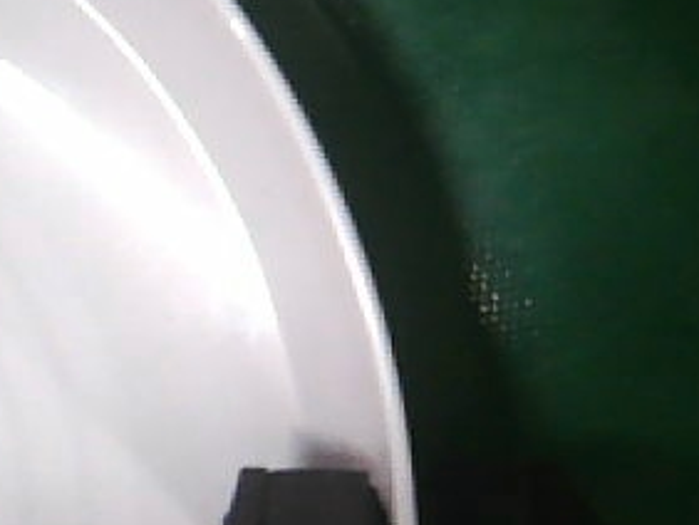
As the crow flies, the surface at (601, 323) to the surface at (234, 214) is 4 cm.
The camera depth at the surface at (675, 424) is 13 cm.
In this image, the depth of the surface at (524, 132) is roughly 13 cm.
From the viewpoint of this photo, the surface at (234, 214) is 12 cm away.
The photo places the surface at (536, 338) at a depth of 13 cm.
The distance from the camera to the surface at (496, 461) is 13 cm.
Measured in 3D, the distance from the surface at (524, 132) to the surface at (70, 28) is 5 cm.
